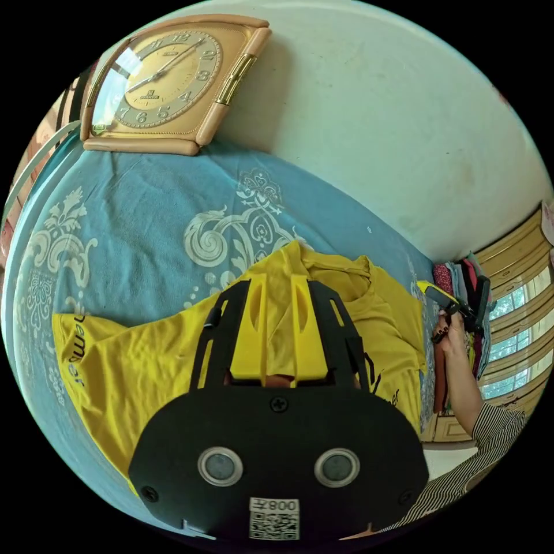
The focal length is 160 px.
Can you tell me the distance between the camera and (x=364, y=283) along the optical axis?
44.1 cm

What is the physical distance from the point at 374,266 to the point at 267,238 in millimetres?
394

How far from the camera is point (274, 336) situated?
0.921 ft

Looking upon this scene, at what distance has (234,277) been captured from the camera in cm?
29.3

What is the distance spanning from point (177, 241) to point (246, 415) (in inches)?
11.89

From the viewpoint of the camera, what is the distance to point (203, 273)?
0.27 metres

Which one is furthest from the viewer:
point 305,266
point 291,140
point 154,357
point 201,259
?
point 291,140

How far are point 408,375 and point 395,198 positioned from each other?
32.15 inches

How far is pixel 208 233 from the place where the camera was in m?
0.29

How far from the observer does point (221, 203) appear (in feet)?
1.08

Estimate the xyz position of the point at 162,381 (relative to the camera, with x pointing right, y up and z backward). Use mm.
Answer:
(-171, -147, -176)

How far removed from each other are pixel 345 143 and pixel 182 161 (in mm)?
545

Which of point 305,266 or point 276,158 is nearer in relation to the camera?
point 305,266

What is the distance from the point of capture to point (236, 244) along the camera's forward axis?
1.032ft

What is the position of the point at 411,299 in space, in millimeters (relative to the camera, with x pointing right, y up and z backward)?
(618, -80, -606)

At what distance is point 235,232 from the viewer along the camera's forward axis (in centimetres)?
32.2

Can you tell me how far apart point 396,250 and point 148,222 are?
96.9 centimetres

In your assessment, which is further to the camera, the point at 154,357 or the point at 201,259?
the point at 201,259

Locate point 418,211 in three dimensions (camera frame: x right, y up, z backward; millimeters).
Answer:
(813, 410, -683)

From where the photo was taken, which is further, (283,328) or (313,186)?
(313,186)

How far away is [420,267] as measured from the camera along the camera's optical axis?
906mm

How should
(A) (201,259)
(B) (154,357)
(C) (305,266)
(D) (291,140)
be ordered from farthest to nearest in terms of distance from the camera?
(D) (291,140), (C) (305,266), (A) (201,259), (B) (154,357)

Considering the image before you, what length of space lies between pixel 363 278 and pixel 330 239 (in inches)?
5.98
